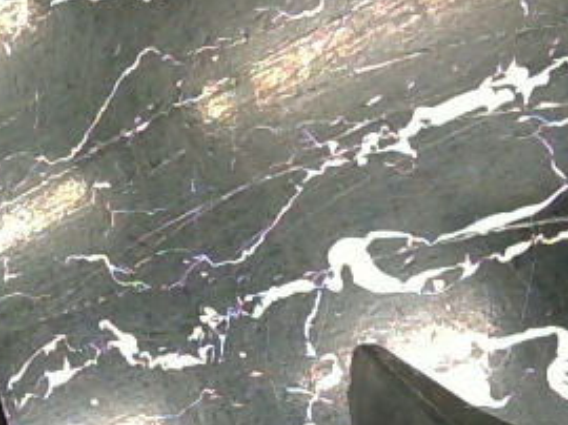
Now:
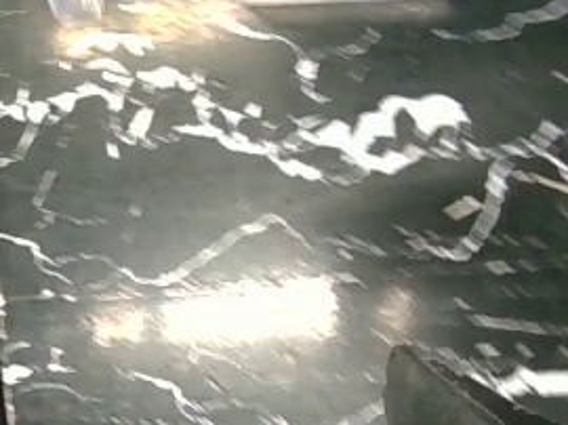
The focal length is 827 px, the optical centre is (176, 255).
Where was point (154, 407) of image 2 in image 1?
[92, 284]
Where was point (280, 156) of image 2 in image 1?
out of view
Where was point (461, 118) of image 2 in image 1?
out of view
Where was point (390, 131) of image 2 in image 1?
out of view
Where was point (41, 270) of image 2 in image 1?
out of view
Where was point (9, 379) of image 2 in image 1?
out of view
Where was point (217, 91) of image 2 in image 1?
out of view
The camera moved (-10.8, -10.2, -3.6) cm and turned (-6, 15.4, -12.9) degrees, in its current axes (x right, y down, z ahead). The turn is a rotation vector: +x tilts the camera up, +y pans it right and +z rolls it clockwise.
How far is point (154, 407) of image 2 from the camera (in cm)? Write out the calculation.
In image 1: (92, 284)
Lens distortion: small
Without the rotation = (92, 284) rotated by (6, -15.4, 12.9) degrees = (-138, 149)
Parallax in x = -138 - 154 = -292 px
Pixels from centre = -138 - 176 = -314 px
Depth = (focal length × move right - pixels from centre × move ahead) / parallax = (827 × (-10.8) - (-314) × (-3.6)) / (-292) = (-8931.6 - 1130.4) / (-292) = -10062 / (-292) = 34.5 cm
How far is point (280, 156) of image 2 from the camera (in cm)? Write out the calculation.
In image 1: out of view, so can't triangulate
Estimated depth ≈ 31.8 cm
